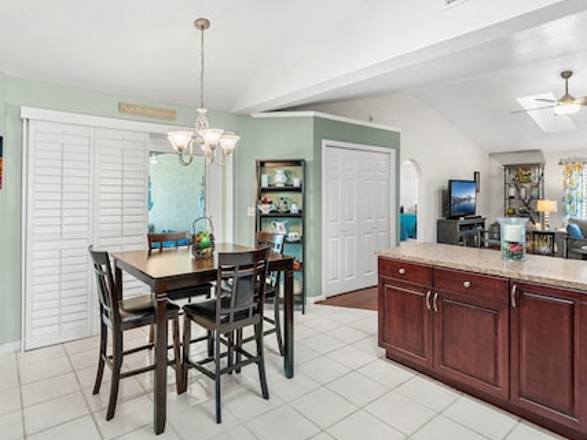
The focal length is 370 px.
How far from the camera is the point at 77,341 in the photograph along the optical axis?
3.65m

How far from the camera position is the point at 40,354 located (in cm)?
335

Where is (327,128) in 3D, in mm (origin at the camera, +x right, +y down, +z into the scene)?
(439, -1209, 4784)

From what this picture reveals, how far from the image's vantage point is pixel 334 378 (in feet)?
9.68

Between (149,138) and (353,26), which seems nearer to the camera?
(353,26)

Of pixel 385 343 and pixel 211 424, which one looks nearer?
pixel 211 424

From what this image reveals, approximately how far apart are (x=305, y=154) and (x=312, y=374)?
2608 mm

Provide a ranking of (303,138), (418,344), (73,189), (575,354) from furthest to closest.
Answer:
(303,138) → (73,189) → (418,344) → (575,354)

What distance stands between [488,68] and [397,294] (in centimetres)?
226

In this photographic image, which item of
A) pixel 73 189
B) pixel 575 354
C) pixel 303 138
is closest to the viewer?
pixel 575 354

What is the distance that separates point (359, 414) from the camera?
8.21 feet

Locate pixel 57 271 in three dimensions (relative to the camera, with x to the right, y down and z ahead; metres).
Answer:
(-2.27, 0.48, 3.53)

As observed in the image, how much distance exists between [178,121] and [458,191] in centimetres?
607

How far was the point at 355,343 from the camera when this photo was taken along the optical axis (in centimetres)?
360

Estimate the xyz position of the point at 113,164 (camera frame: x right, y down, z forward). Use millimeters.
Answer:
(-1893, -594, 3794)

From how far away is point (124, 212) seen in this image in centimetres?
391

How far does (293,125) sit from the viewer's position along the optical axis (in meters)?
4.67

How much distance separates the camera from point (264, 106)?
4.45m

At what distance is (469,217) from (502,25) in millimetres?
6430

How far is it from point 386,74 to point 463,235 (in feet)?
5.68

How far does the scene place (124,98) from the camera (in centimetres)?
387

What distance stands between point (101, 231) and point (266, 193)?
6.46 ft
